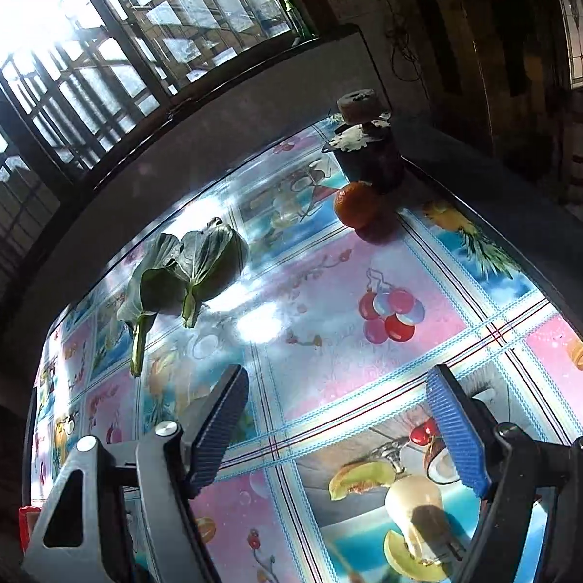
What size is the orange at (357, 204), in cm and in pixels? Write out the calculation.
True size ≈ 3.7 cm
Opposite edges: (337, 218), (375, 192)
Apparent size = √((375 - 337)² + (218 - 192)²) = 46 px
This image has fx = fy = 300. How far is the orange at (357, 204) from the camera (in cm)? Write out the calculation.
Depth = focal length · true size / apparent size = 300 · 3.7 / 46 = 24.1 cm
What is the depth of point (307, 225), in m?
0.28
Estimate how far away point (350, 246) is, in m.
0.24
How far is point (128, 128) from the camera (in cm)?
88.2
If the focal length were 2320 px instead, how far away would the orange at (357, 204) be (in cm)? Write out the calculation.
Depth = focal length · true size / apparent size = 2320 · 3.7 / 46 = 186.6 cm
